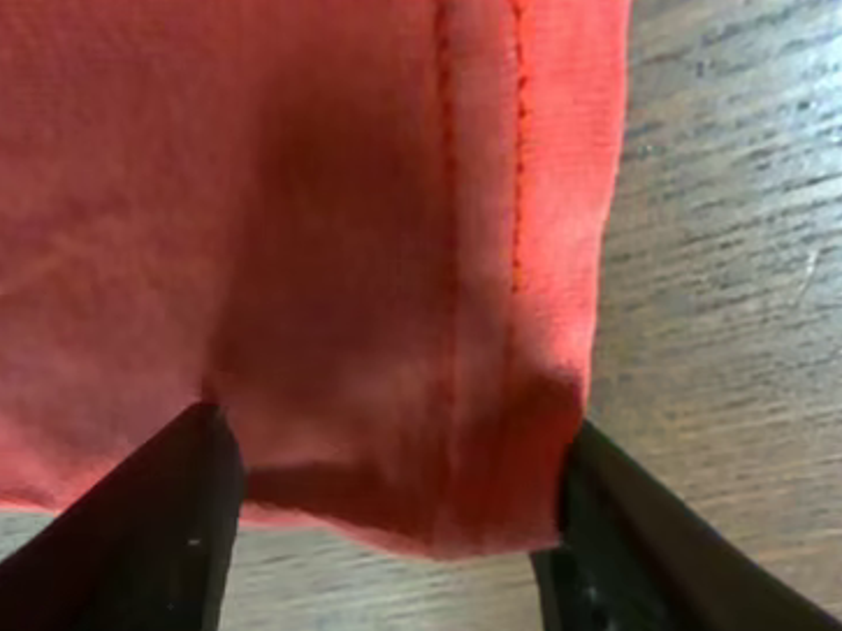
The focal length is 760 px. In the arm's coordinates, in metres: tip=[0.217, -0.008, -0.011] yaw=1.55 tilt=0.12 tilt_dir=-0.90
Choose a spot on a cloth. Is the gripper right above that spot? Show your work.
Cloth: pixel (133, 124)
Where the gripper would land: (383, 506)
Gap right in the image: about -0.025 m
Gap up in the image: about 0.051 m
Image right, in the arm's axes = (cos(yaw), sin(yaw)) = (cos(1.55), sin(1.55)) = (0.021, 1.000)
Image up, in the arm's axes = (-sin(yaw), cos(yaw)) = (-1.000, 0.021)
Move = gap right * image right + gap up * image up = -0.025 * (0.021, 1.000) + 0.051 * (-1.000, 0.021) = (-0.052, -0.024) m
New position = tip + move = (0.217, -0.008) + (-0.052, -0.024) = (0.165, -0.032) m
Length of the move = sqrt((-0.052)^2 + (-0.024)^2) = 0.057 m
Lined up (within 0.02 m)? 0.057 >= 0.02, so no
